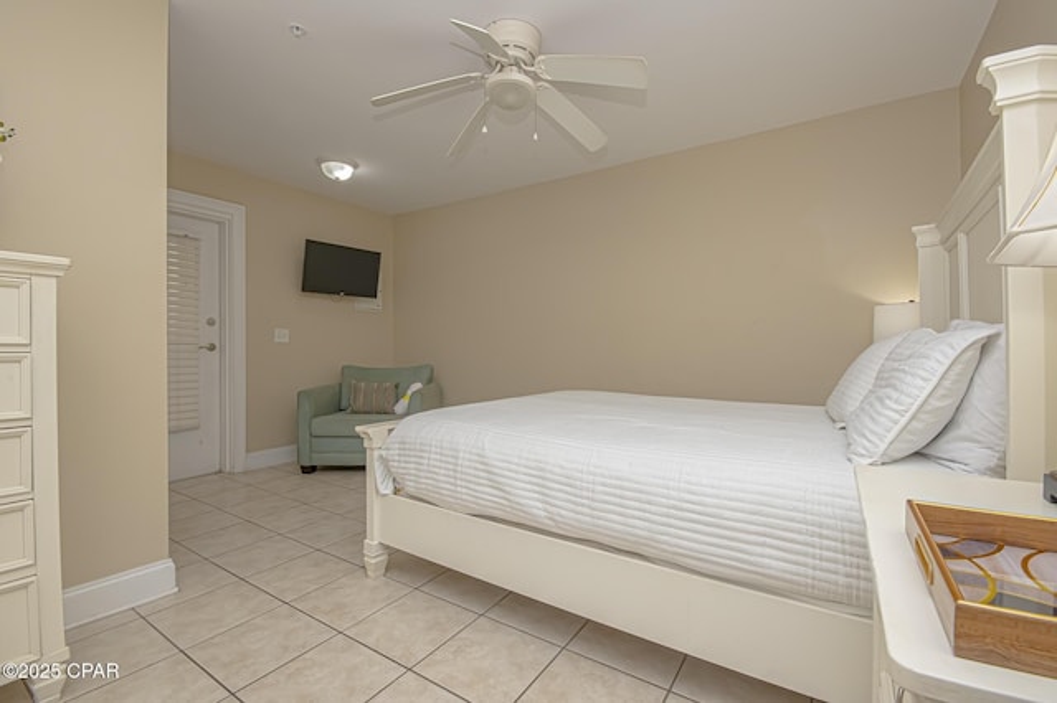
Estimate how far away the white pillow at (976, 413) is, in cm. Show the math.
Edges: (986, 323), (961, 471)
Physical span: about 35.7 cm
Apparent span = sqrt((986 - 961)^2 + (471 - 323)^2) = 150 px
Focal length: about 470 px
Distance = focal length * physical span / apparent span = 470 * 35.7 / 150 = 111.9 cm
